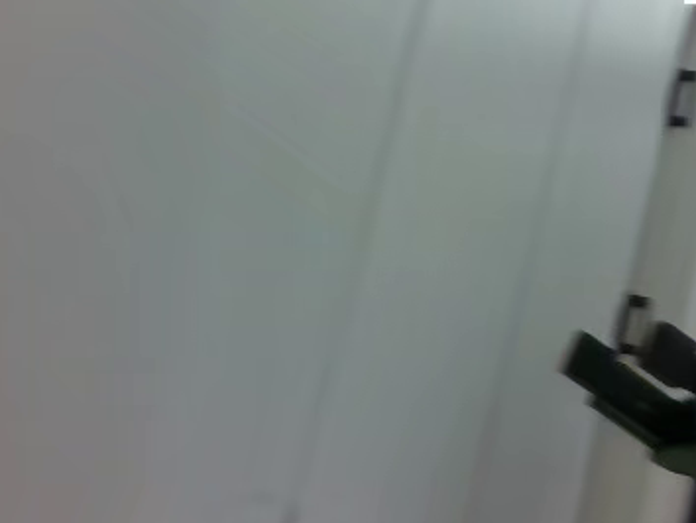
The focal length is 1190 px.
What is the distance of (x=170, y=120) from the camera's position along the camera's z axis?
1.065 feet

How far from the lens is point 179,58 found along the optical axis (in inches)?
12.70

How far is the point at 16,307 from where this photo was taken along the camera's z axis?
28.5 cm

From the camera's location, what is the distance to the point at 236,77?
1.145 feet

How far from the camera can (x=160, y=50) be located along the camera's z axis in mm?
314

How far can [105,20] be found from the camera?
29.3cm
